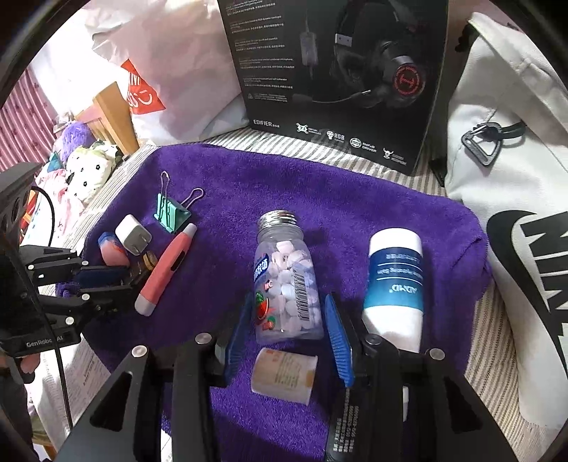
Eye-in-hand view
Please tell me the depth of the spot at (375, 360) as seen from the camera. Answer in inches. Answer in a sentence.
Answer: Along the camera's viewing axis, the spot at (375, 360) is 2.6in out.
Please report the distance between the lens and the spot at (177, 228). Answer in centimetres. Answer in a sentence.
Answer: The camera is separated from the spot at (177, 228) by 18.5cm.
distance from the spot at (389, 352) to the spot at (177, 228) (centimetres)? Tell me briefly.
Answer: Straight-line distance, the spot at (389, 352) to the spot at (177, 228): 19.1cm.
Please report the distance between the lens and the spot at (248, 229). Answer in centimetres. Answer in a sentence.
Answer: The distance between the lens and the spot at (248, 229) is 17.6cm.
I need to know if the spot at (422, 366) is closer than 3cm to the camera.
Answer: Nope
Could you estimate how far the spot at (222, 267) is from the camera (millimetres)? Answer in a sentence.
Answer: The camera is separated from the spot at (222, 267) by 160mm.
